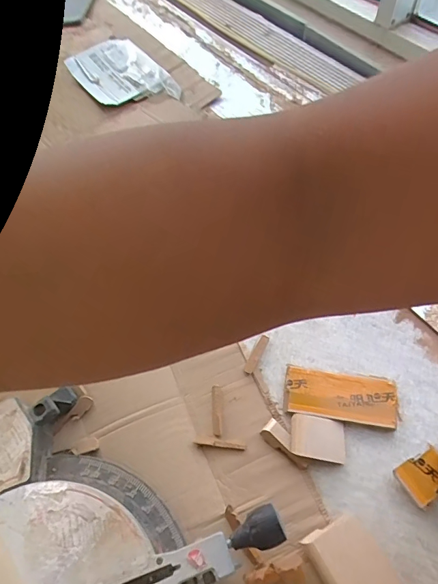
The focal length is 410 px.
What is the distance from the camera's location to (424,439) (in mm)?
533

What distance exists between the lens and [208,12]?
1.03 metres

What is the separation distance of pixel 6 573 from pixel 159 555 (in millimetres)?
144

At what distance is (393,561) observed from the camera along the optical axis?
46.4 centimetres

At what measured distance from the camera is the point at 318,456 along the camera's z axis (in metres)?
0.51

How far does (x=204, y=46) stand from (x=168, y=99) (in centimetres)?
21.7

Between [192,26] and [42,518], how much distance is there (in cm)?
106.5

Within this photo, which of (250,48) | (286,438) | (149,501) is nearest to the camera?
(149,501)

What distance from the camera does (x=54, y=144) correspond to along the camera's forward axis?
2.702 feet

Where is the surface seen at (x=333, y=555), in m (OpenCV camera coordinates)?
(0.127, 0.292, 0.455)

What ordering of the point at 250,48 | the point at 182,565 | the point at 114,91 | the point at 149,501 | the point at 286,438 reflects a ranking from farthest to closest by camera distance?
the point at 250,48 → the point at 114,91 → the point at 286,438 → the point at 149,501 → the point at 182,565

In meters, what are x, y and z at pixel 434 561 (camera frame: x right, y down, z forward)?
(0.244, 0.304, 0.464)

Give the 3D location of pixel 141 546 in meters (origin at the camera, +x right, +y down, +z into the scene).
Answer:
(-0.078, 0.258, 0.416)

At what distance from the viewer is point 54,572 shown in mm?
406

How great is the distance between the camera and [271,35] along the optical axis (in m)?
0.98

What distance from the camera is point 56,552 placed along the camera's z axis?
16.32 inches

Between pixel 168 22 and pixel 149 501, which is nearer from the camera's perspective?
pixel 149 501

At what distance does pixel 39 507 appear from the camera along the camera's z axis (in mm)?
435

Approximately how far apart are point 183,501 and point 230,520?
0.201 feet

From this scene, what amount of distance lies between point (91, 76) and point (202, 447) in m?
0.80

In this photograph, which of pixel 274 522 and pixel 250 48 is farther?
pixel 250 48

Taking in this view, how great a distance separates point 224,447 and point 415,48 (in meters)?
0.97

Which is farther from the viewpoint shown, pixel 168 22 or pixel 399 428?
pixel 168 22
